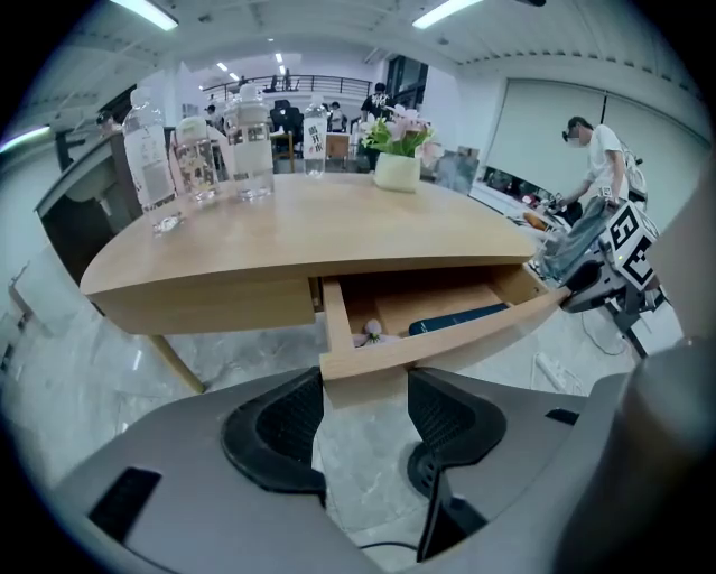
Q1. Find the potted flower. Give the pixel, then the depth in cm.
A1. (398, 167), 31 cm

